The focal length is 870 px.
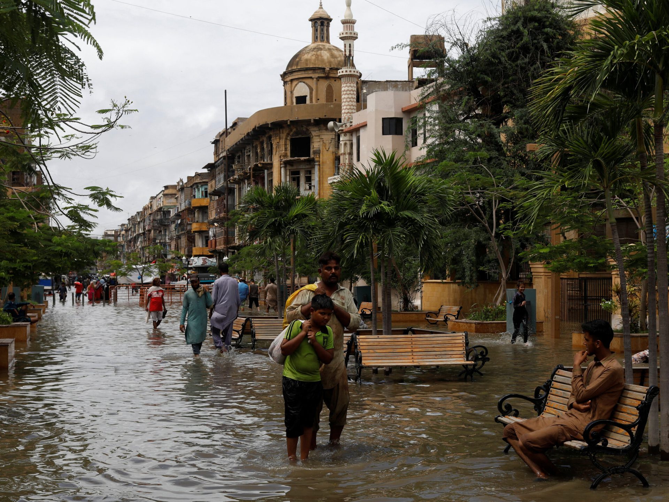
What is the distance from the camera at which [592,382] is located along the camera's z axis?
7.41 m

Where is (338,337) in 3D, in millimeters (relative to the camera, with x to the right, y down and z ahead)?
(42, 836, 8359)

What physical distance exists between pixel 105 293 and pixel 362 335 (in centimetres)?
5031

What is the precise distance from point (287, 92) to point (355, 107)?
16.4 metres

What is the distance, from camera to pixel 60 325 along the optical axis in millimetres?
33000

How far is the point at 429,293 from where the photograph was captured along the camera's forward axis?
39.6 m

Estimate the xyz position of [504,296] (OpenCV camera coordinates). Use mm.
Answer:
(6044, 1630, 30797)

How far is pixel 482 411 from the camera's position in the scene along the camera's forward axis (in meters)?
11.3

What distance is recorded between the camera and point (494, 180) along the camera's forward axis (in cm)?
2770

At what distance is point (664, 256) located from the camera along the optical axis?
25.4 feet

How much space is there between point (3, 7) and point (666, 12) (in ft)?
20.7

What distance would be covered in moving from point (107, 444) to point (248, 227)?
56.1 ft

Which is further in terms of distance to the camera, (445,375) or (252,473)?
(445,375)

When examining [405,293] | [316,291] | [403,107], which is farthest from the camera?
[403,107]

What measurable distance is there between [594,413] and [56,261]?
47.9ft

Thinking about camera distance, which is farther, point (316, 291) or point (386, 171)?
point (386, 171)

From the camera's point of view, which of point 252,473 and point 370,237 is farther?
point 370,237

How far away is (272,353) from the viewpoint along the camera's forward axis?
317 inches

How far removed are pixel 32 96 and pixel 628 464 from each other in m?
5.69

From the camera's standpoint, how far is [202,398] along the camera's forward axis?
1255cm

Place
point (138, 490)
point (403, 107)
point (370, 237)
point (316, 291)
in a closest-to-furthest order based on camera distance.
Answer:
point (138, 490)
point (316, 291)
point (370, 237)
point (403, 107)

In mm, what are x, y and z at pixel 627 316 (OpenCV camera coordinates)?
(3219, 722, 9516)

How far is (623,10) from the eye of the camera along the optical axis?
7.55 meters
